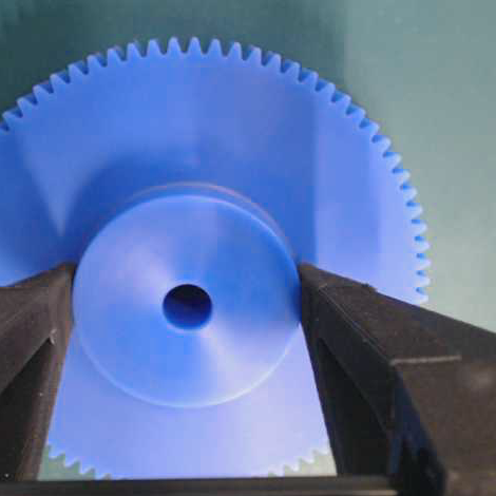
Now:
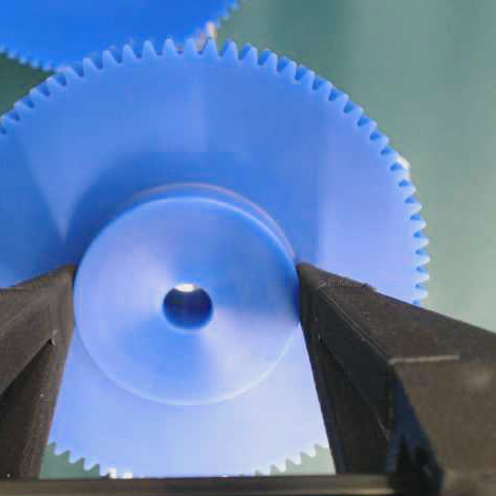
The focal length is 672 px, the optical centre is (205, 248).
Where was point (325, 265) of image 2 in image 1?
moved
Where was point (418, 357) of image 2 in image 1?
on the gripper
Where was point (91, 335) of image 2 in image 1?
moved
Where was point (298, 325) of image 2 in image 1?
moved
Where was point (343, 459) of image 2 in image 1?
on the gripper
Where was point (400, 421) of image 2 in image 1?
on the gripper
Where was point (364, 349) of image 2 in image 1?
on the gripper
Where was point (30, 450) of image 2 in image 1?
on the gripper
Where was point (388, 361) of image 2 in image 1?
on the gripper
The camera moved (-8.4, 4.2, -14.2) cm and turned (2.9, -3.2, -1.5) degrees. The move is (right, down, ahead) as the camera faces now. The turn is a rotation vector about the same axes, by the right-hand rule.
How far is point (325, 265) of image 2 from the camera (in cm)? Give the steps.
Match in image 1: it moved, so can't triangulate
Depth by eye ≈ 17.2 cm
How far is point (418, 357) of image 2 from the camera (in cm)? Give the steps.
Match in image 1: it moves with the camera, so can't triangulate
Depth by eye ≈ 9.7 cm
